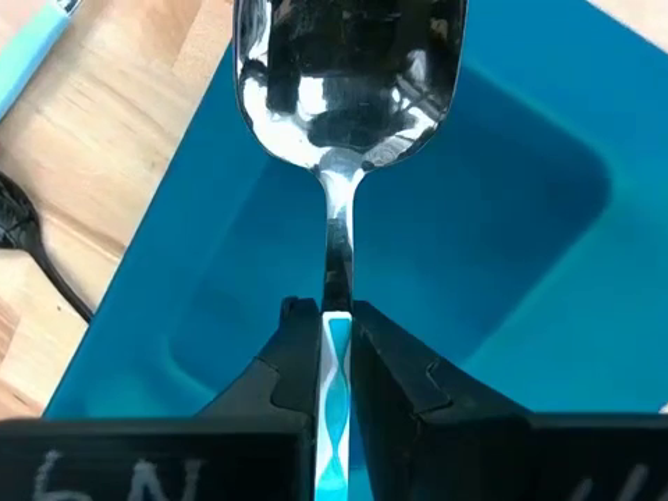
the spot at pixel (169, 142) camera distance	16.9cm.
the spot at pixel (388, 400) distance from viewpoint	7.2cm.
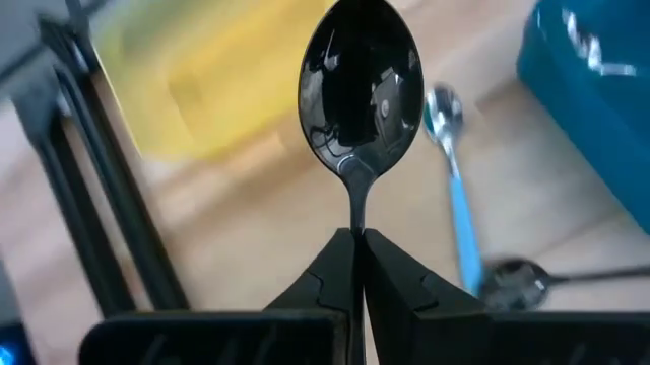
the spot at pixel (88, 304) camera distance	31.0cm.
the spot at pixel (74, 347) distance from viewpoint	31.5cm.
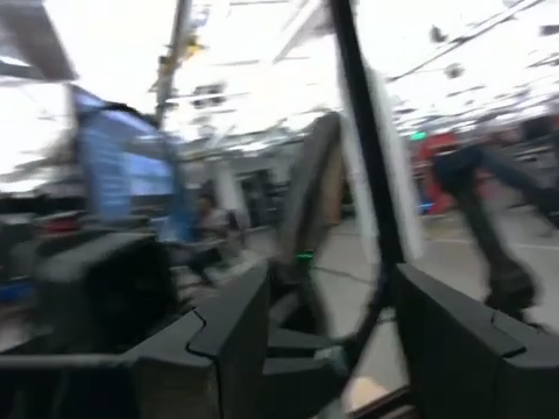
the spot at pixel (536, 229) camera distance	441.6cm.
the spot at pixel (264, 297) distance from viewpoint	9.1cm.
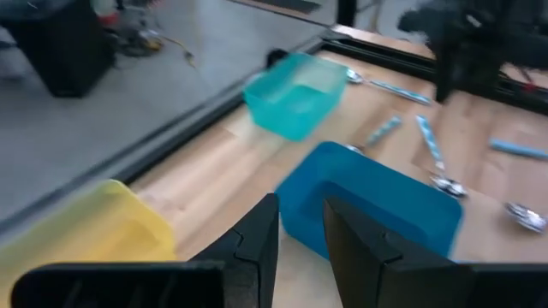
the spot at pixel (247, 145) camera distance	46.9cm.
the spot at pixel (151, 39) distance from viewpoint	270.2cm.
